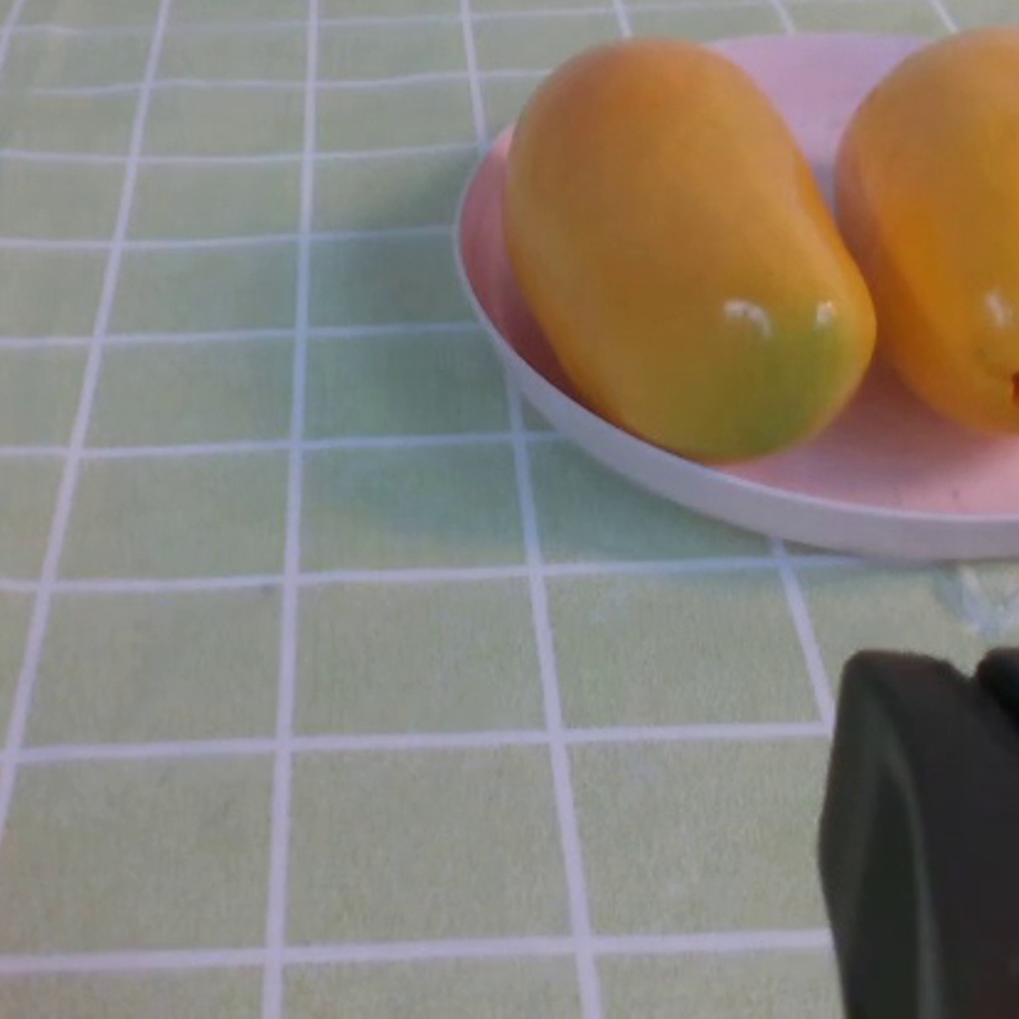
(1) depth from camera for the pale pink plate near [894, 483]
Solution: 30.0 centimeters
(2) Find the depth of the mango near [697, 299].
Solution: 27.0 centimeters
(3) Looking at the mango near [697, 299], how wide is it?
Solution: 6.0 centimeters
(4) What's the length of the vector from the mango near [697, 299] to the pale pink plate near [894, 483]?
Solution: 6.5 centimeters
